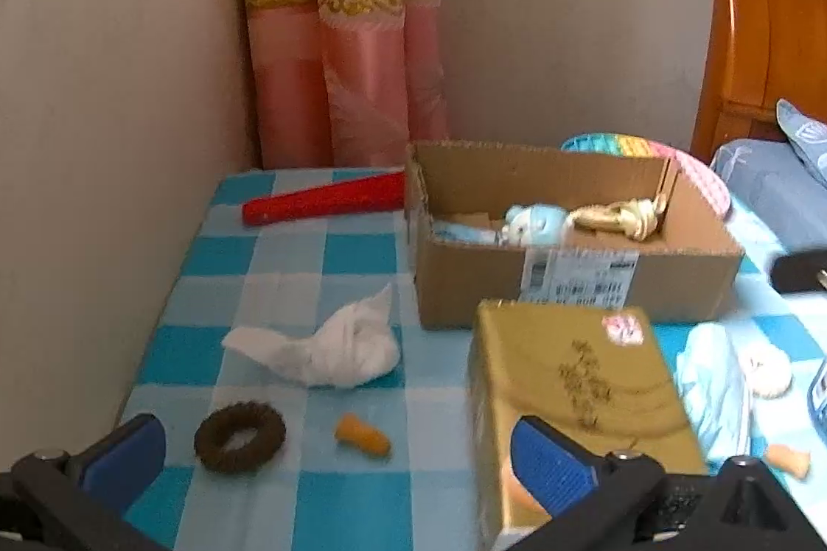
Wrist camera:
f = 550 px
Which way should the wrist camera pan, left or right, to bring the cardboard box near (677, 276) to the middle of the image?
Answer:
right
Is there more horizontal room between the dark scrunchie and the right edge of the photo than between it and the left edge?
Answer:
yes
